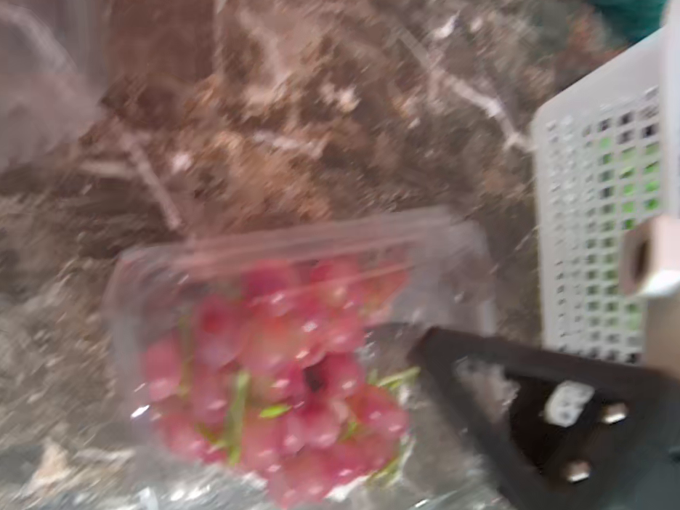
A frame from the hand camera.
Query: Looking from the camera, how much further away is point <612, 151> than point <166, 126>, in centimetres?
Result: 14.3
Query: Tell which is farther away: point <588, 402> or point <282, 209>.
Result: point <282, 209>
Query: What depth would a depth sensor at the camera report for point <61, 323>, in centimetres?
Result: 17.4
